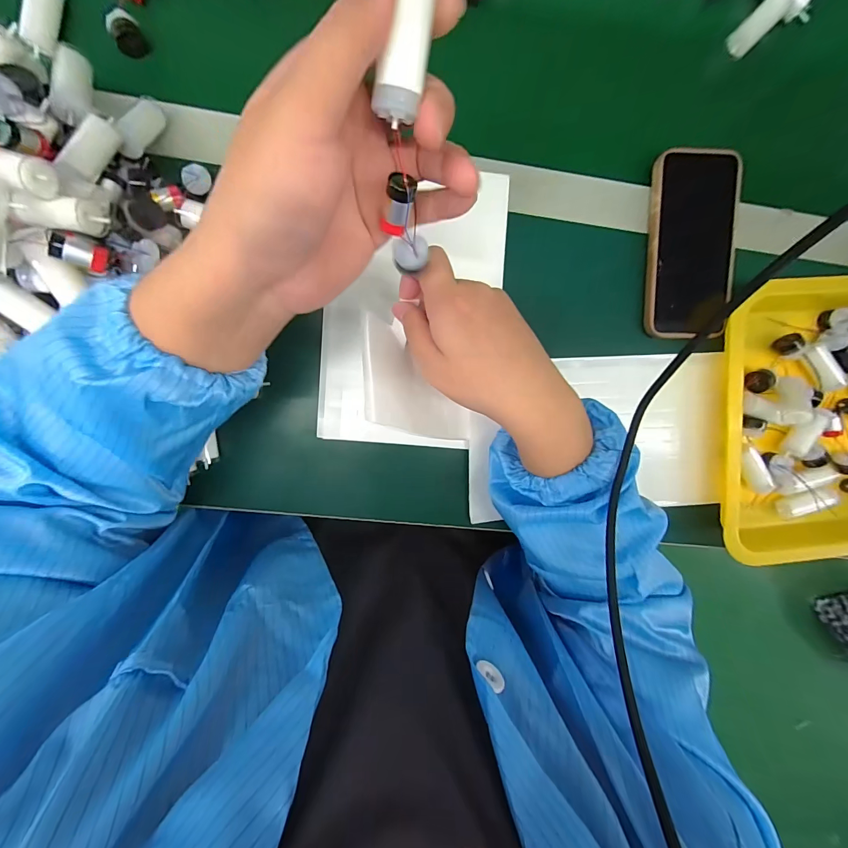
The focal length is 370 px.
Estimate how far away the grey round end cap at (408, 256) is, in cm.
22.1
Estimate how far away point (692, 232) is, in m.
0.330
